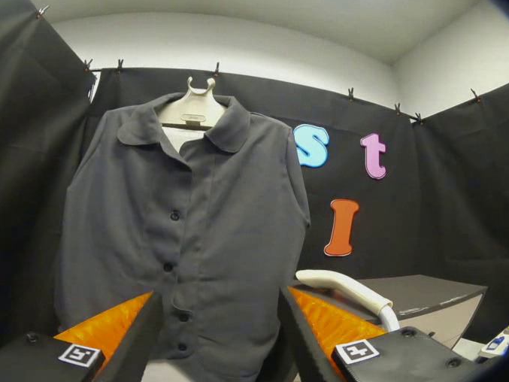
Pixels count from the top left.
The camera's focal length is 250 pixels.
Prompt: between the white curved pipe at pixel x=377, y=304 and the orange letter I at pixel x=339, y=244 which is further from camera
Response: The orange letter I

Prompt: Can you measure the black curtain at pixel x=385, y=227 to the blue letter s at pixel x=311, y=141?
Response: Approximately 640 millimetres

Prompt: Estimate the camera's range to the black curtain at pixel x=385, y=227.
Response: Approximately 1064 millimetres

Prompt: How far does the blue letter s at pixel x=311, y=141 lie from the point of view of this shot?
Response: Approximately 1126 millimetres

